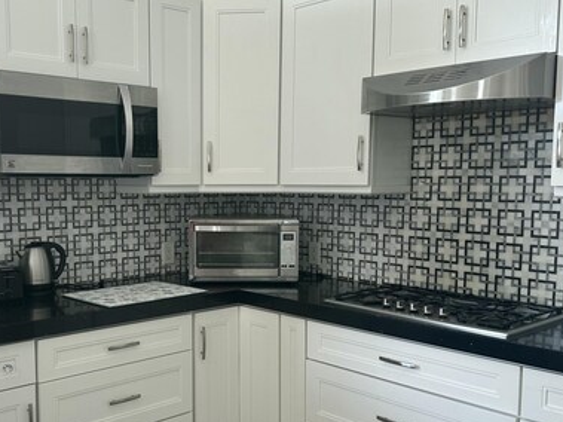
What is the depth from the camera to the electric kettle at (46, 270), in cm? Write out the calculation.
Opposite edges: (40, 240), (40, 294)
True span across the view: about 21.9 cm
Apparent span = 294 - 240 = 54 px
Focal length: about 640 px
Depth = focal length * true span / apparent span = 640 * 21.9 / 54 = 259.6 cm
